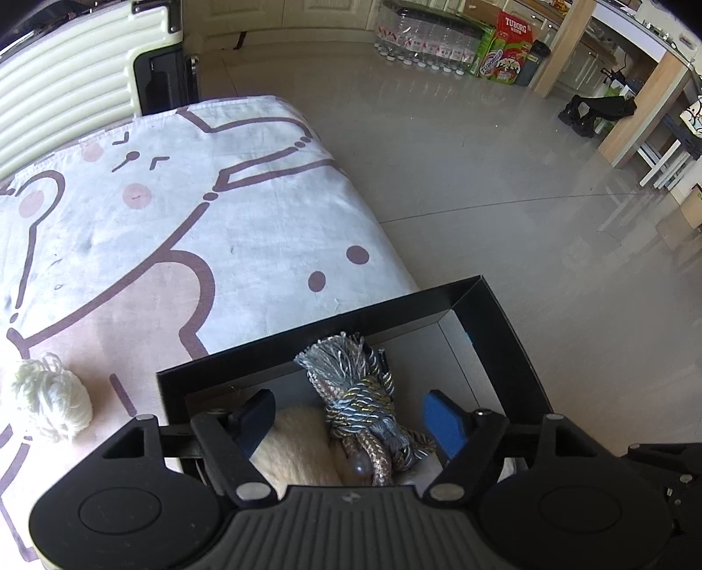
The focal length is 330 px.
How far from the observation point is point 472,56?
92.6cm

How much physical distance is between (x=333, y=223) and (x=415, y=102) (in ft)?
2.479

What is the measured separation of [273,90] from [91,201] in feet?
2.133

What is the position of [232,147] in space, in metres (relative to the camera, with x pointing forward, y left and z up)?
(0.302, 0.126, 0.185)

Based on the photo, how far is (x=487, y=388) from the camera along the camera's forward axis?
227 millimetres

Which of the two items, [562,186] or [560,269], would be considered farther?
[562,186]

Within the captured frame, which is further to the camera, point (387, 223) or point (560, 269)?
point (560, 269)

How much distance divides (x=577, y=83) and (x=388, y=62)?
1.715 metres

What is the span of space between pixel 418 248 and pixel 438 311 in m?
0.308

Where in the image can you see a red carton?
(513, 31)

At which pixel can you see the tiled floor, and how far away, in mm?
(482, 175), 654 mm

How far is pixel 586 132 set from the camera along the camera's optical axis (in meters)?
1.046

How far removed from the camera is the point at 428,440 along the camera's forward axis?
180mm

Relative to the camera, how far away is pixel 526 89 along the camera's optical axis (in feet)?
3.838

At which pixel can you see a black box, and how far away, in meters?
[491, 316], 0.197 meters

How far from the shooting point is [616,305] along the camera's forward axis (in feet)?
1.891

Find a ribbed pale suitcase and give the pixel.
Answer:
[66, 88]

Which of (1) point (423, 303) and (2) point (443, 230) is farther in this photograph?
(2) point (443, 230)

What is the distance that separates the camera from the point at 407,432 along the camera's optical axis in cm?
17.4

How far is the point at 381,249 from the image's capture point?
0.281 m

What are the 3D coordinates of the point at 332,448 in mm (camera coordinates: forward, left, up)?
(159, 9, -66)
